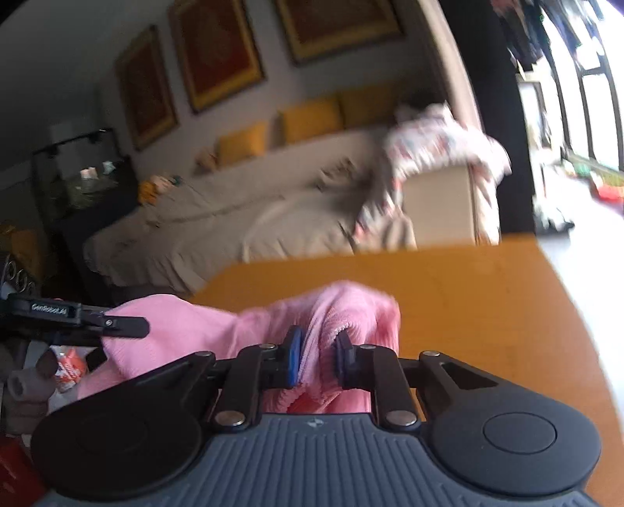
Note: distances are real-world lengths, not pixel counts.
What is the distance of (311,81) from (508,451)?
188.2 cm

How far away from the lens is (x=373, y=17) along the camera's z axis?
1184 mm

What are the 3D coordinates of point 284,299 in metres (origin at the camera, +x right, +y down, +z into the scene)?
(-0.046, 0.050, 0.425)

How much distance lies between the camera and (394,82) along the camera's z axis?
129.2 cm

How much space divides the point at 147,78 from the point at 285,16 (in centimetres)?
143.6

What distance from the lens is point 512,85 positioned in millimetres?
880

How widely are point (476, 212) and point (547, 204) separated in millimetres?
1095

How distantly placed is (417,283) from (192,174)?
225.8cm

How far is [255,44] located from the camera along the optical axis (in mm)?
1501

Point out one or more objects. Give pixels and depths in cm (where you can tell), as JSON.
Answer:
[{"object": "beige sofa", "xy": [242, 210]}, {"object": "jar", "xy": [69, 367]}, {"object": "pink ribbed knit garment", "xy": [347, 308]}, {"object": "floral blanket", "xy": [437, 151], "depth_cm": 70.3}, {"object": "wooden table", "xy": [488, 296], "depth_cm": 29.4}]

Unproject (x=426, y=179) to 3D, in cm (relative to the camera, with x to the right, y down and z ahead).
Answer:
(31.5, -24.3, 76.7)

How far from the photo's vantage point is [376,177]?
0.85m

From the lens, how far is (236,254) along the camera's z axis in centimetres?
117.1

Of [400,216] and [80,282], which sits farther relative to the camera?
[80,282]

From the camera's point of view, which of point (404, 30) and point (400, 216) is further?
point (404, 30)

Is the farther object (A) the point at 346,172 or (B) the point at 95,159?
(B) the point at 95,159

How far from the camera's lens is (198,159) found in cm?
196.8

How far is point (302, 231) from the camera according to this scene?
3.394ft
